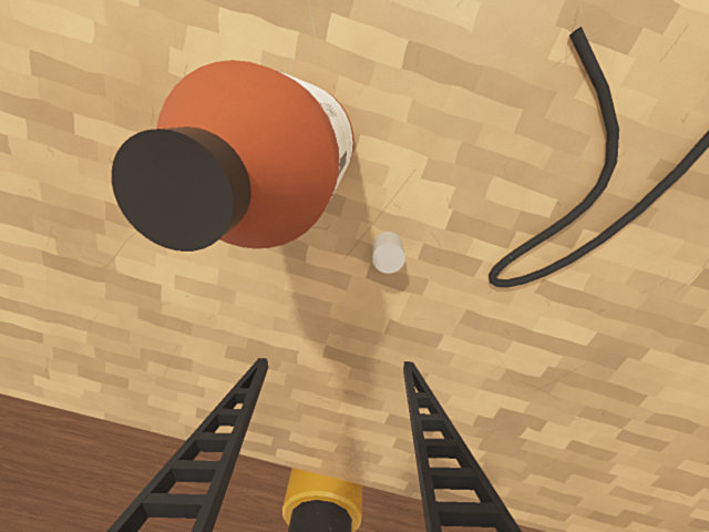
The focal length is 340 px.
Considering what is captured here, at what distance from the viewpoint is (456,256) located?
10.40 inches

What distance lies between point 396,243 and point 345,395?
0.17 metres

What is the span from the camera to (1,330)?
322mm

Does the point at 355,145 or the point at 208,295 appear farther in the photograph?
the point at 208,295

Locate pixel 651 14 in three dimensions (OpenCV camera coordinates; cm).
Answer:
(17.1, -14.4, 19.6)

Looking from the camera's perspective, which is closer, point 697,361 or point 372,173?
point 372,173

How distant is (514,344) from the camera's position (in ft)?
0.97

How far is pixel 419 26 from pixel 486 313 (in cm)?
21.2

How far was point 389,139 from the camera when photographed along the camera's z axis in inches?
9.12

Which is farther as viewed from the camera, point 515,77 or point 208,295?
point 208,295

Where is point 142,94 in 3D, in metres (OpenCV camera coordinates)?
(-0.143, -0.115, 0.229)

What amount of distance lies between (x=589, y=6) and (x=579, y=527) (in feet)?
1.66

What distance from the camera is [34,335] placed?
32.2 cm

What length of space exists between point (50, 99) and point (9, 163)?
65 millimetres

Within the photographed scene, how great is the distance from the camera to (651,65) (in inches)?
8.11

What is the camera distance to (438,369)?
12.23 inches

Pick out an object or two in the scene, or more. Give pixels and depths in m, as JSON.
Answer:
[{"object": "cap", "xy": [388, 253], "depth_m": 0.239}, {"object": "bottle", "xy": [209, 178], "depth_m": 0.081}]

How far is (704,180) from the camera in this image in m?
0.23
